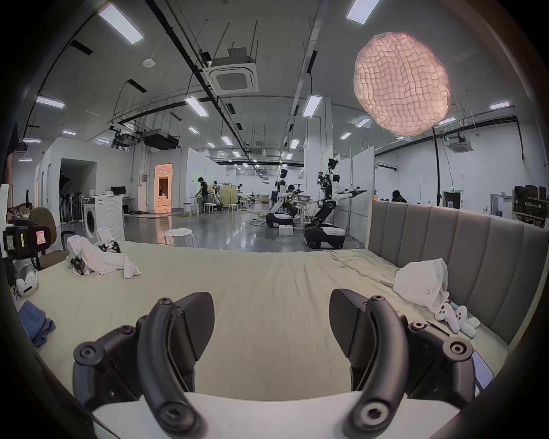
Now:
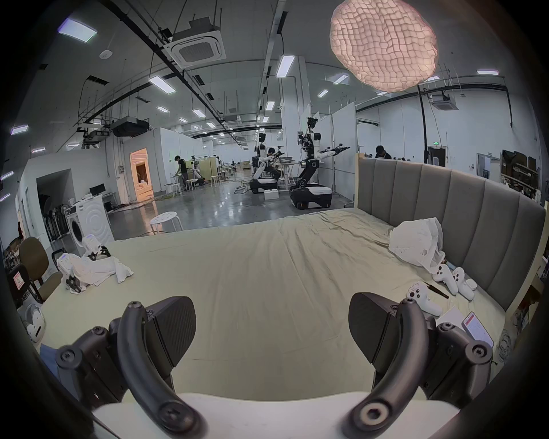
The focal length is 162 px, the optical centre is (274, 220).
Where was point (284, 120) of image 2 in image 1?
[306, 159]
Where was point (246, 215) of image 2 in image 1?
[258, 247]
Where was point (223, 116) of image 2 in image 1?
[249, 147]
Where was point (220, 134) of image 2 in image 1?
[244, 164]
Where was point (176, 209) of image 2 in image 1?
[191, 228]
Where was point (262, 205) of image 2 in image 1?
[275, 239]
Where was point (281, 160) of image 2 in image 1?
[299, 197]
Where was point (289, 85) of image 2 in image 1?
[314, 125]
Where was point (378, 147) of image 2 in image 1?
[395, 192]
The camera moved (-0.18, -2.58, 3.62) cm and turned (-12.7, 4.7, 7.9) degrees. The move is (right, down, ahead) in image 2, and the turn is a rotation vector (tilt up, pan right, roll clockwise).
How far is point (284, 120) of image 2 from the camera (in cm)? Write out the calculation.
In image 1: (306, 159)
Lens distortion: too large to triangulate
Estimated depth ≈ 511.8 cm
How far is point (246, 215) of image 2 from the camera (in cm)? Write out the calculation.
In image 1: (258, 247)
Lens distortion: small
With the camera's turn undone = (258, 247) rotated by (12.7, -4.7, -7.9) degrees = (246, 214)
Shift in y = 214 − 215 = -1 px, too small to triangulate
Estimated depth ≈ 263.4 cm
